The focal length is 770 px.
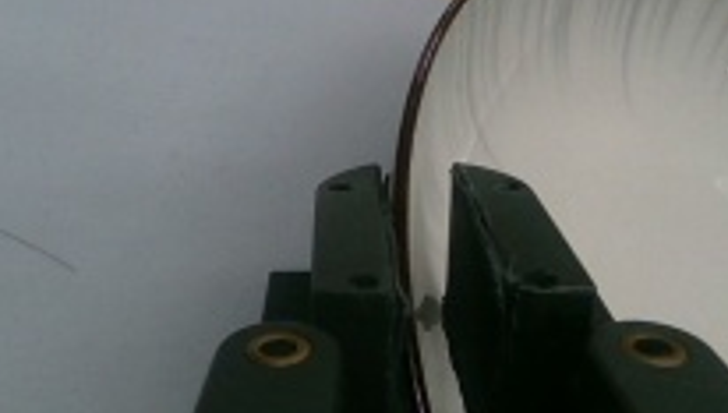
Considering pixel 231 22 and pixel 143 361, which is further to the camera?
pixel 231 22

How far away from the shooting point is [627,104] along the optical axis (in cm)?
16.7

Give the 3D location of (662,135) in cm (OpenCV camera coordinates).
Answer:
(6.5, -1.5, 17.0)

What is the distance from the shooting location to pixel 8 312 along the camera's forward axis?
9.9cm

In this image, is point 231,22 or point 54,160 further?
point 231,22

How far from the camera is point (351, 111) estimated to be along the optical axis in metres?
0.147

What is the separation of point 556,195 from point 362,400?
82 mm

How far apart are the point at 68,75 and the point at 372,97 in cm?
5.7

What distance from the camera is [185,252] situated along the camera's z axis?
4.54 inches

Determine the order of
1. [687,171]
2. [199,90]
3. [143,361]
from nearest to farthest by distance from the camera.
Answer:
1. [143,361]
2. [199,90]
3. [687,171]

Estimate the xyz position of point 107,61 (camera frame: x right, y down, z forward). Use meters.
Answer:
(-0.043, -0.024, 0.127)

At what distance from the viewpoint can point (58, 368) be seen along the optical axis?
0.098 metres

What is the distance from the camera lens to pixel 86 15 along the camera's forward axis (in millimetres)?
130

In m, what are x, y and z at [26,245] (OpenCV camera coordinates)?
(-0.047, 0.005, 0.105)

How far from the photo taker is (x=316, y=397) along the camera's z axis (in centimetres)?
6.4

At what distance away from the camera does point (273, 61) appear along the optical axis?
144mm

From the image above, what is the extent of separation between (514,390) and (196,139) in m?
0.072

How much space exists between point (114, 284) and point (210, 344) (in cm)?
1.6

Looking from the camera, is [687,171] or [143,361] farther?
[687,171]

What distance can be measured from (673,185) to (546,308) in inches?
4.12

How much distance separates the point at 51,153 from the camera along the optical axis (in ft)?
0.373

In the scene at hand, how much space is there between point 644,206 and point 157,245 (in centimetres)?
10.0

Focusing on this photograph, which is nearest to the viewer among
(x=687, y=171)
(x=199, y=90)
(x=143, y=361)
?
(x=143, y=361)
